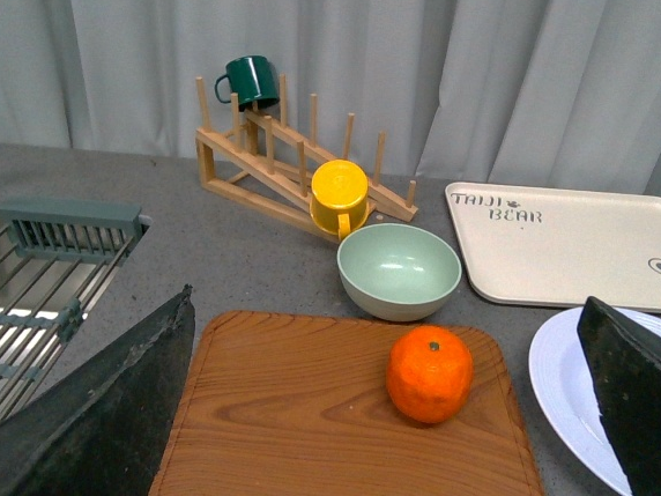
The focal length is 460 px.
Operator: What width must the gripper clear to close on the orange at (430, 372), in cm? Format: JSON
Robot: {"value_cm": 6.9}
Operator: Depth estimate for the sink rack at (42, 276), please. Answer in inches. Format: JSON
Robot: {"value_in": 25.2}
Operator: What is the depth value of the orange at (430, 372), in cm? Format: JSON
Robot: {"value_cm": 36.4}
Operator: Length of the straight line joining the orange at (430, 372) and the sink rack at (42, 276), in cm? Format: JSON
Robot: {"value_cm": 56.4}
